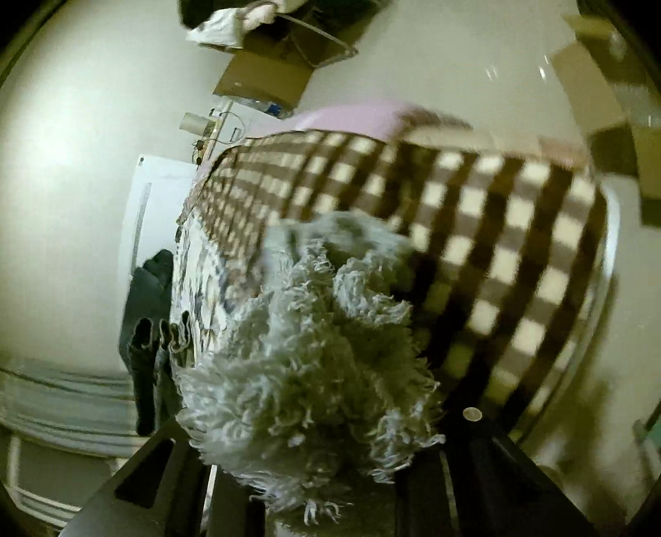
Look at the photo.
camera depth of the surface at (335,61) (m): 1.1
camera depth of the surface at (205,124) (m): 1.4
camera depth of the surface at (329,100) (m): 1.1
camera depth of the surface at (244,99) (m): 1.3
